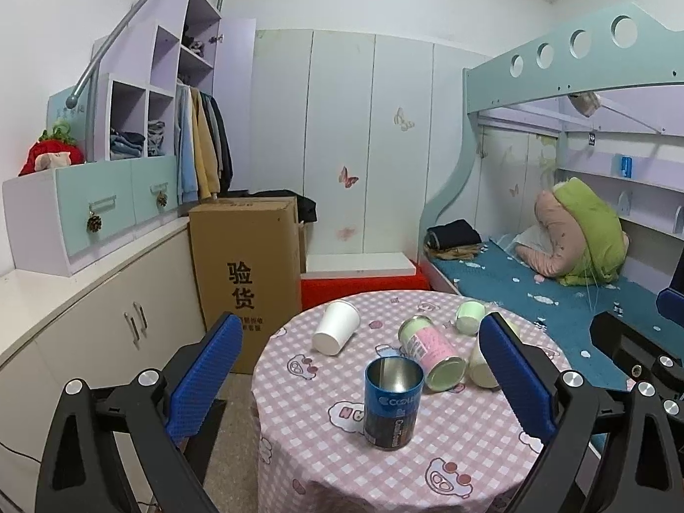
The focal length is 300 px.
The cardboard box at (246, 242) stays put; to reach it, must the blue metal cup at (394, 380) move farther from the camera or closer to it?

farther

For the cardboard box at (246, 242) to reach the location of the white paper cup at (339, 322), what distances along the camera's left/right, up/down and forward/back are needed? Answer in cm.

42.5 cm right, then 11.1 cm down, then 64.7 cm back

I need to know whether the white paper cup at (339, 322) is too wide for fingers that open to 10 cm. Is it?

nope

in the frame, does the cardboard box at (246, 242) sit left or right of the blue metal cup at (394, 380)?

left

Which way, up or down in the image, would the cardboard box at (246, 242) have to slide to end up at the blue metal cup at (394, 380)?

down

